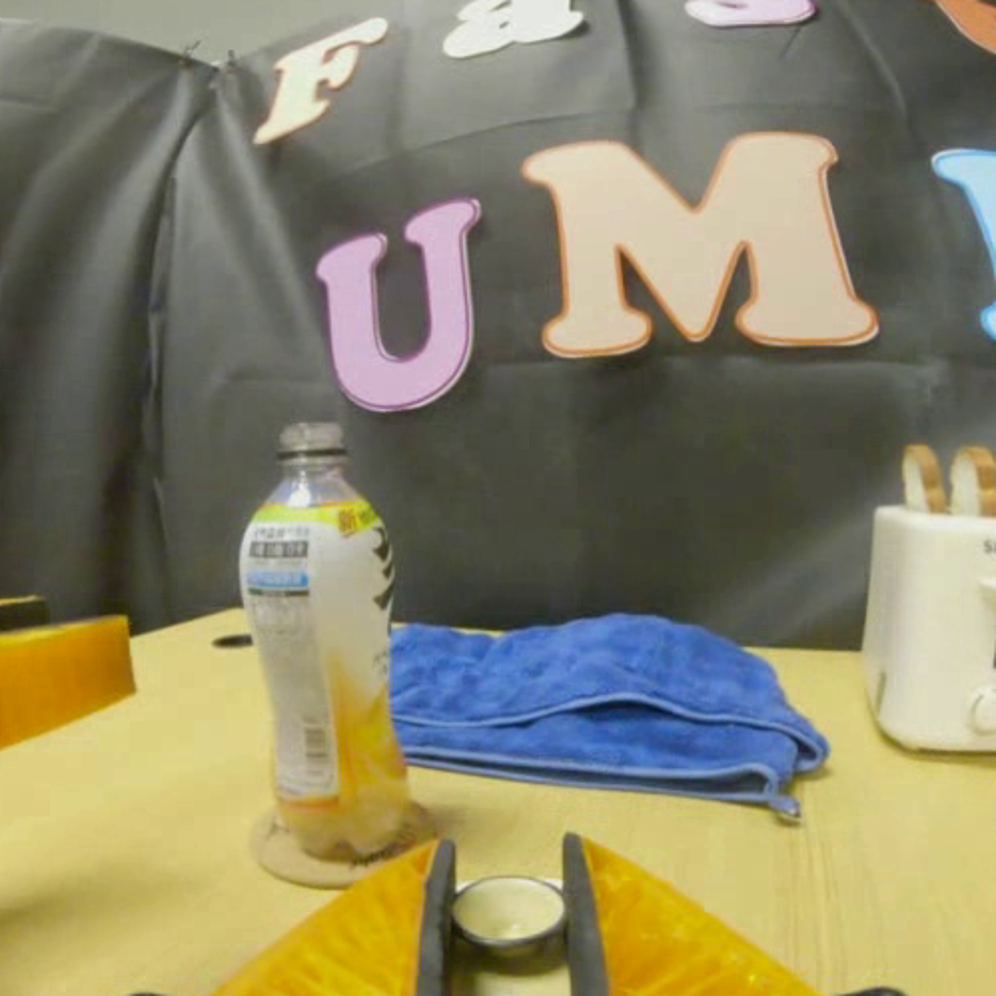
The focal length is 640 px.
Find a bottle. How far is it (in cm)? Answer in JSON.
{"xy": [314, 553], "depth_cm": 22.6}
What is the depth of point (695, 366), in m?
0.637
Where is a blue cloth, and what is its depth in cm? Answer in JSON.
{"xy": [623, 703], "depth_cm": 38.9}
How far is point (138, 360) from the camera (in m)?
0.928
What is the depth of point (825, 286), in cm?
55.6
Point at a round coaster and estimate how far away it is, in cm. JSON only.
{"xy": [304, 869], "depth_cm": 25.6}
